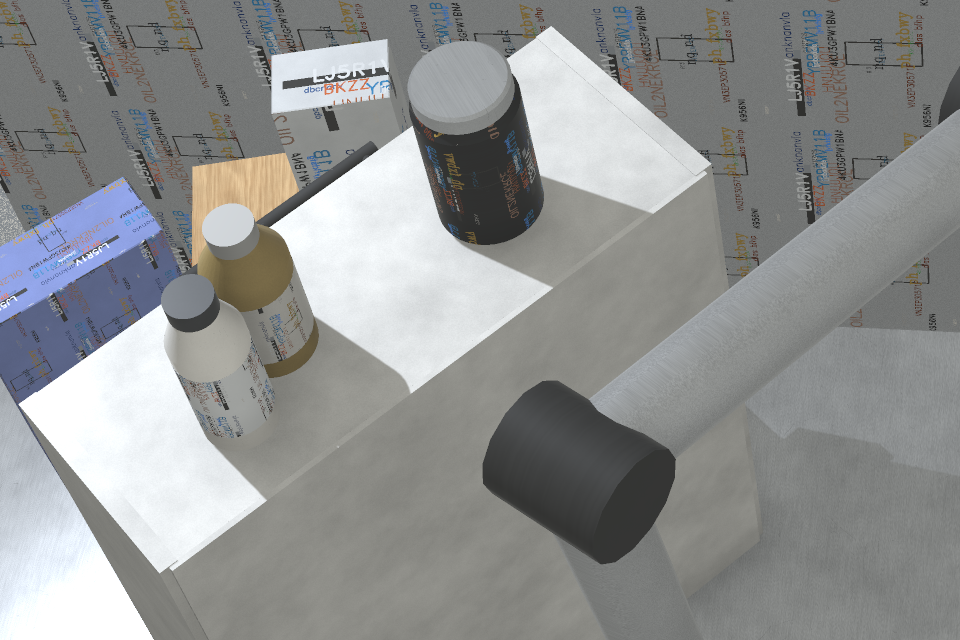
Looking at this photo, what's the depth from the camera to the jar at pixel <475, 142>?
1.5 m
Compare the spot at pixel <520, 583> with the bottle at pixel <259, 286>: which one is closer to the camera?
The bottle at pixel <259, 286>
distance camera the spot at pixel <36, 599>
2.0 m
